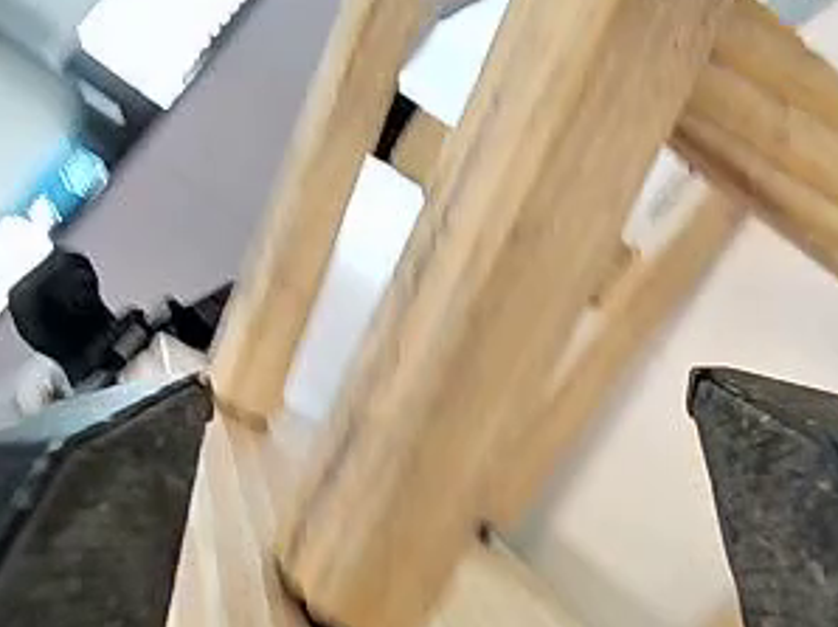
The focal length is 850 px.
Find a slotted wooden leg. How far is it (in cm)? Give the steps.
Location: (622, 52)
Edges: (475, 96), (646, 169)
Span in the image = sqrt((646 - 475)**2 + (169 - 96)**2) = 186 px
True span ~ 2.5 cm
Distance from the camera = focal length * true span / span in the image = 850 * 2.5 / 186 = 11.4 cm
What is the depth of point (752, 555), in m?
0.09
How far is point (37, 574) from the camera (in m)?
0.06
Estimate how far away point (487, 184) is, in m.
0.11
